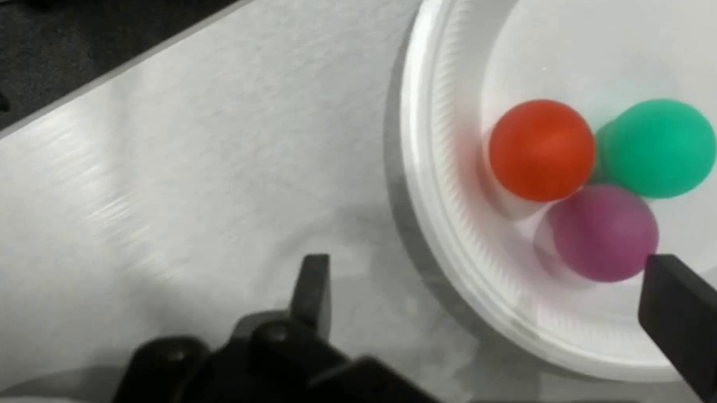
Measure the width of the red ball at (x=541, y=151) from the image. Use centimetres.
Roughly 3.7 centimetres.
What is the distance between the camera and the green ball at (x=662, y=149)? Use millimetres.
Maybe 212 millimetres.
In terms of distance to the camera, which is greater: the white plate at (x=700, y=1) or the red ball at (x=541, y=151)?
The white plate is further.
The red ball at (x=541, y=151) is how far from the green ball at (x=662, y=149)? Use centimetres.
Straight line: 4.7 centimetres.
